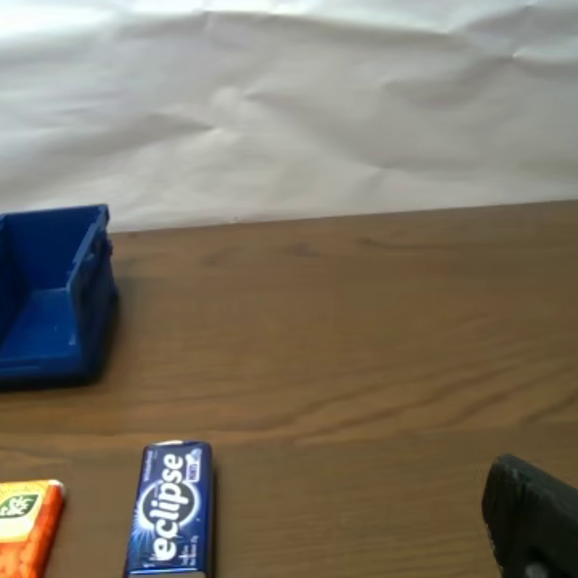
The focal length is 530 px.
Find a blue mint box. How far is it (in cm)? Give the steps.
Location: (172, 514)
Opposite edges: (134, 508), (212, 508)
Span in pixels = 212 - 134 = 78 px
Real span ≈ 3.9 cm
Depth = focal length · real span / span in pixels = 530 · 3.9 / 78 = 26.5 cm
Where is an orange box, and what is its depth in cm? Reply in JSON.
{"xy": [26, 503], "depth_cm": 27.6}
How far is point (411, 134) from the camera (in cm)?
56.9
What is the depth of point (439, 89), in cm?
54.4
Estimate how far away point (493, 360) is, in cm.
38.3
